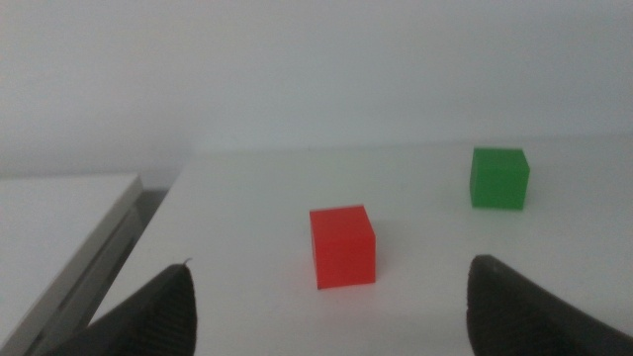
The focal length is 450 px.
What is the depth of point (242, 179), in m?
0.580
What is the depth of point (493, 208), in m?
0.481
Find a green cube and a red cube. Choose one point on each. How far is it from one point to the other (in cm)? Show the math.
Green cube: at (499, 178), depth ≈ 45.9 cm
Red cube: at (342, 245), depth ≈ 36.4 cm
Offset across the image ≈ 17.4 cm
Depth offset = 45.9 - 36.4 = 9.5 cm
Total distance = √(offset across the image² + depth offset²) = √(17.4² + 9.5²) = 19.8 cm
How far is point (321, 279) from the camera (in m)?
0.380
